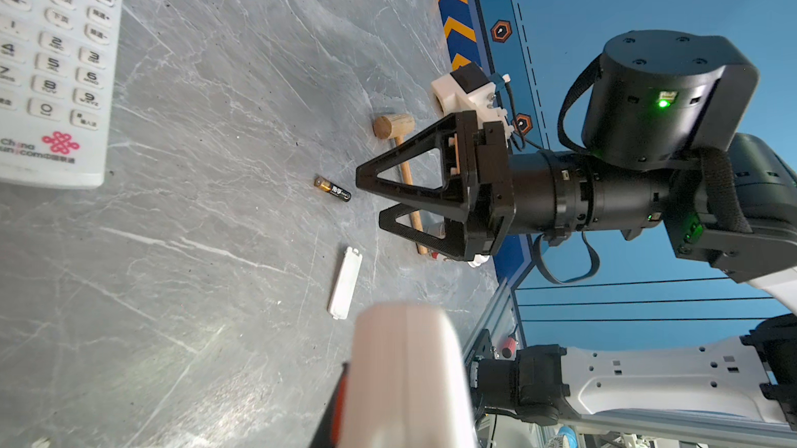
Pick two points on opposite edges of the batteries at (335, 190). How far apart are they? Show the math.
True size ≈ 4.3 cm
Edge pixels: (313, 179), (351, 198)
Apparent size = √((351 - 313)² + (198 - 179)²) = 42 px
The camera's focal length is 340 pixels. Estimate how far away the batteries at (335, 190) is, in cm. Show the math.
Distance from the camera = focal length × true size / apparent size = 340 × 4.3 / 42 = 34.8 cm
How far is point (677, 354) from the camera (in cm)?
38.8
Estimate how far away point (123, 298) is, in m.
0.184
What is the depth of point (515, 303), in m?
0.821
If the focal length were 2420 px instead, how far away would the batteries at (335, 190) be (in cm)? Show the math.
Distance from the camera = focal length × true size / apparent size = 2420 × 4.3 / 42 = 247.8 cm
